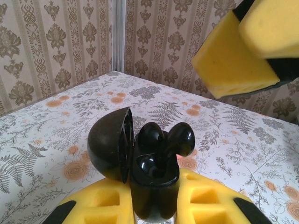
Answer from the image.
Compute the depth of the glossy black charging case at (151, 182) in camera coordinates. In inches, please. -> 2.6 in.
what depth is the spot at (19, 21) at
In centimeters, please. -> 45.1 cm.
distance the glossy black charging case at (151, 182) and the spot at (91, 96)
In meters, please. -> 0.554 m.
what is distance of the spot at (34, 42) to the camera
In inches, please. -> 19.7 in.
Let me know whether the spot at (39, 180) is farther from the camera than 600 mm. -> No.
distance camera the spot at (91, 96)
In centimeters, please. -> 58.1 cm.
